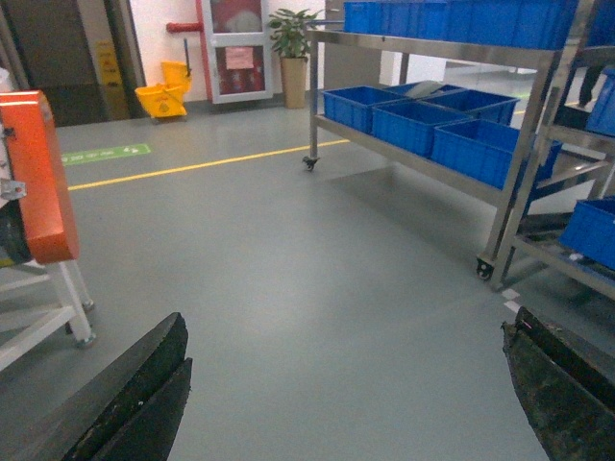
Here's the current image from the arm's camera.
<question>Depth comparison between pixel column 505, row 27 and pixel column 125, row 376: which is farther?</question>
<answer>Pixel column 505, row 27, by depth.</answer>
<question>Depth comparison between pixel column 94, row 334 and pixel column 52, row 229: which is farther?</question>
<answer>Pixel column 94, row 334, by depth.</answer>
<question>Depth comparison between pixel column 566, row 69 and pixel column 486, row 163: which is farther?</question>
<answer>Pixel column 486, row 163, by depth.</answer>
<question>What distance is pixel column 556, row 352 from the camera at?</question>
<answer>Depth: 0.082 m.</answer>
